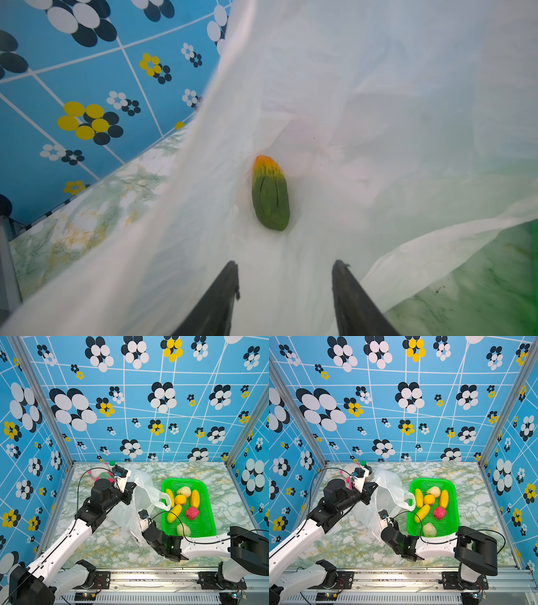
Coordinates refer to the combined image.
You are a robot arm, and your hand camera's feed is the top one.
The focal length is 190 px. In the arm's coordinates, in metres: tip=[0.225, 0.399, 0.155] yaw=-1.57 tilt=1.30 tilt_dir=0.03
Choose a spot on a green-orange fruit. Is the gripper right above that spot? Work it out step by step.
Green-orange fruit: pixel (270, 193)
Where the gripper would land: (299, 325)
Gap right in the image ≈ -0.027 m
Gap up in the image ≈ 0.130 m
Image right, in the arm's axes = (cos(yaw), sin(yaw)) = (cos(-1.57), sin(-1.57)) = (0.001, -1.000)
Image up, in the arm's axes = (-sin(yaw), cos(yaw)) = (1.000, 0.001)
Move = gap right × image right + gap up × image up = -0.027 × (0.001, -1.000) + 0.130 × (1.000, 0.001) = (0.130, 0.027) m
New position = tip + move = (0.225, 0.399) + (0.130, 0.027) = (0.355, 0.426) m
Length of the move = √(0.130² + 0.027²) = 0.133 m
Lined up (within 0.02 m)? 0.133 ≥ 0.02, so no
